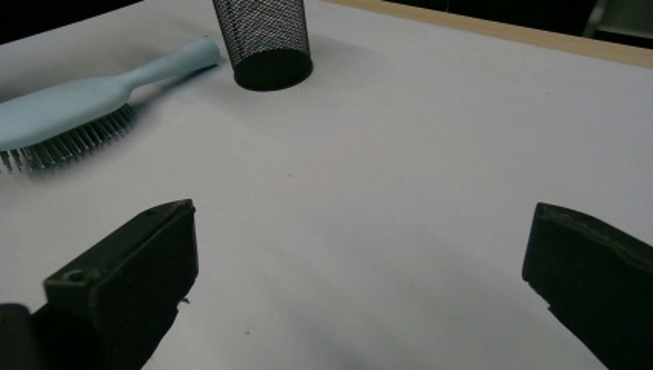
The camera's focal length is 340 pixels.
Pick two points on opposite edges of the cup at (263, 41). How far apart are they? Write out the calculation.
Real size ≈ 7.5 cm
Edges: (227, 47), (306, 36)
Size in pixels = √((306 − 227)² + (47 − 36)²) = 80 px
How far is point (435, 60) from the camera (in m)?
0.334
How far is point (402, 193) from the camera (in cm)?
21.6
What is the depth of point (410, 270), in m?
0.178
